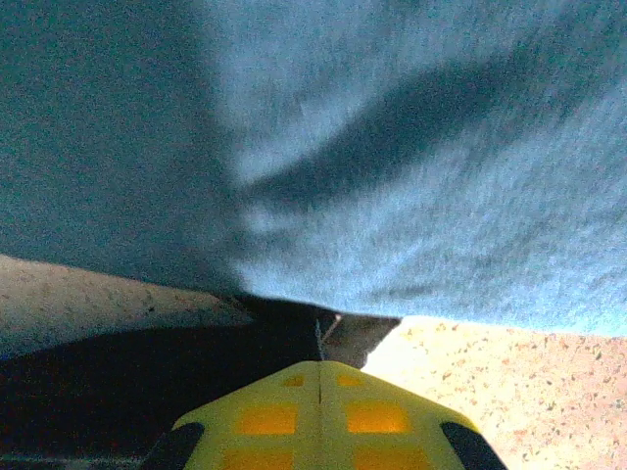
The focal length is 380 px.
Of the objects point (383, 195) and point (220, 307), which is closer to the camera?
point (383, 195)

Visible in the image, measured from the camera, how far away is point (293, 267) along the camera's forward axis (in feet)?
0.285

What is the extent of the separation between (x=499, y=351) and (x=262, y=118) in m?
0.176

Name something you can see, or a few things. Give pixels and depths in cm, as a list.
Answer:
- slate-blue t-shirt [392,147]: 6.5 cm

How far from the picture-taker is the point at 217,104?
0.063 meters

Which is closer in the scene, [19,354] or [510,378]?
[19,354]

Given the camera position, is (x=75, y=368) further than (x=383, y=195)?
Yes

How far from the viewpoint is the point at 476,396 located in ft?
0.631

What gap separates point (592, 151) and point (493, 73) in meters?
0.021

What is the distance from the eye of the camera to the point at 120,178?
0.076 meters

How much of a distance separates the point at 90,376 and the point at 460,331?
0.522ft

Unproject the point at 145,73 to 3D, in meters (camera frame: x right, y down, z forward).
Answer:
(-0.027, -0.026, 0.060)

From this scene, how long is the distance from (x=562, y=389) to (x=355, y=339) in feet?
0.480

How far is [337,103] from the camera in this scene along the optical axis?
6.2 cm

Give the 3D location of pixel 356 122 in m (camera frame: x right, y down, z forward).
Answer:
(0.007, -0.019, 0.064)

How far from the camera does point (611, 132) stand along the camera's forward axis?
0.059 metres

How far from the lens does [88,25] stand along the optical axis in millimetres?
56

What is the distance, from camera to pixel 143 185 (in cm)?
7.6
